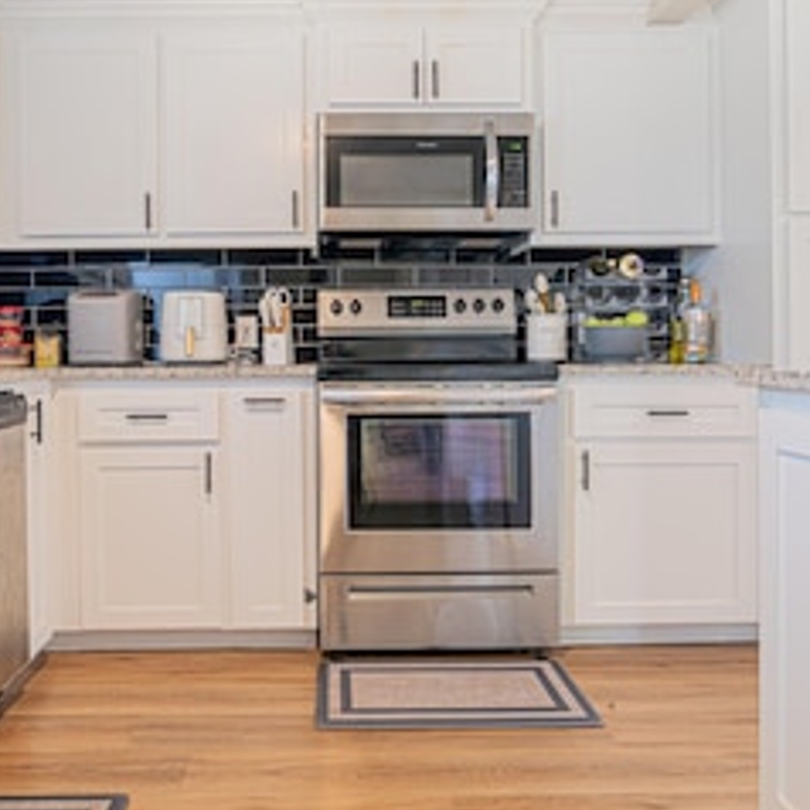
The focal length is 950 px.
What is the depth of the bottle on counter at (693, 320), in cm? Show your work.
Endpoints: (693, 277), (697, 364)
Physical span ≈ 31.7 cm
Apparent span = √((697 - 693)² + (364 - 277)²) = 87 px
Distance = focal length · physical span / apparent span = 950 · 31.7 / 87 = 346.1 cm
